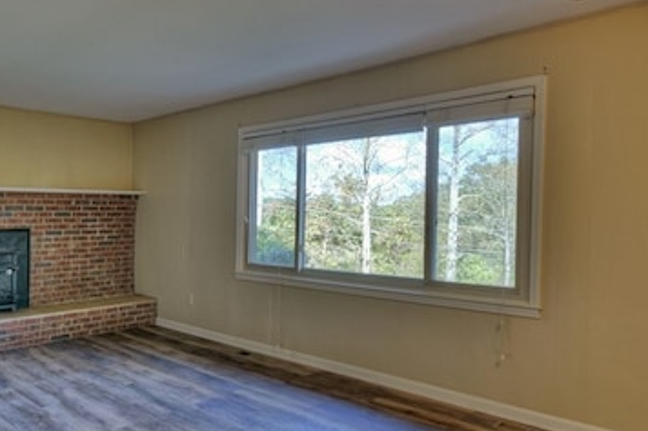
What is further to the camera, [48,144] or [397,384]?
[48,144]

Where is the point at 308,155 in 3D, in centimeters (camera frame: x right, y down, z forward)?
(-15, -50, 450)

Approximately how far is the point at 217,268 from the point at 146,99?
1.75 m

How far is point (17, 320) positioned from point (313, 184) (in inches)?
117

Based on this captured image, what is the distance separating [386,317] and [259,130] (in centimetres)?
198

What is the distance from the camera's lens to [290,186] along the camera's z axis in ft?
15.2

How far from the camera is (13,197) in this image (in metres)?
5.04

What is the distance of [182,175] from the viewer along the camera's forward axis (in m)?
5.55

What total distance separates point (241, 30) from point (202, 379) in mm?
2498

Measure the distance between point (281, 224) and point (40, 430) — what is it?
8.03 ft

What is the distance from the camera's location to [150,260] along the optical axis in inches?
232

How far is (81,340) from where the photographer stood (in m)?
4.95

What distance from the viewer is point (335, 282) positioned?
424 centimetres

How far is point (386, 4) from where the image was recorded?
2.82 meters

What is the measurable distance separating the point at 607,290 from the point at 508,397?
867 millimetres

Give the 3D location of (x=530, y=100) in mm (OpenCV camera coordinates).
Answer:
(1182, -672, 3343)

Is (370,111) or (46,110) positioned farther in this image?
(46,110)

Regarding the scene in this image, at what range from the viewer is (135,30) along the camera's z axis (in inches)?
119

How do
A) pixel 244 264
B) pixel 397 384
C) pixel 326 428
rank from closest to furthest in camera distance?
1. pixel 326 428
2. pixel 397 384
3. pixel 244 264

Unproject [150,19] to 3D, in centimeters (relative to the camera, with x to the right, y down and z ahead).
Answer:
(-97, -109, 287)

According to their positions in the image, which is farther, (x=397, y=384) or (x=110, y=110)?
(x=110, y=110)

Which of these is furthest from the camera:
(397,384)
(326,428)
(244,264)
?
(244,264)

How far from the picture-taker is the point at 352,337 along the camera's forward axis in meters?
4.16
